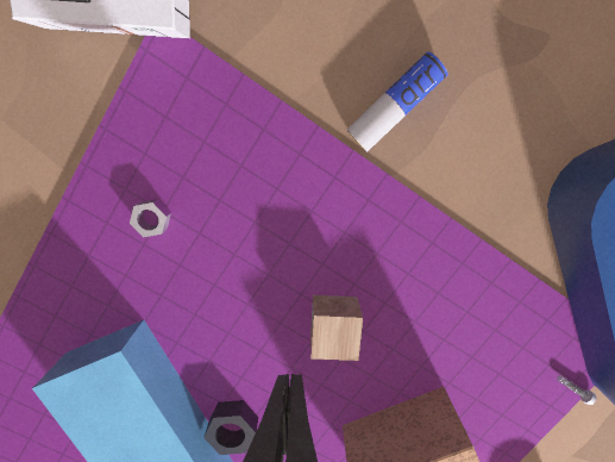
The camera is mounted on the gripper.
Input: dist the battery at pixel <397, 100> to the box at pixel <412, 453>?
Output: 173 millimetres
Input: Tell me the distance between the camera and the bolt at pixel <573, 387>.
Output: 246 millimetres
Input: Point <488, 437> is how far from the camera?
Output: 262 millimetres
Input: What's the distance to the nut at pixel <230, 437> from the camera position?
Output: 253 millimetres
Input: Please report the distance between the lens and the box at pixel <412, 453>.
Output: 218 millimetres
Input: Tell me how far it is between the block at pixel <336, 328> and the nut at pixel <230, 437>.
Output: 102 millimetres
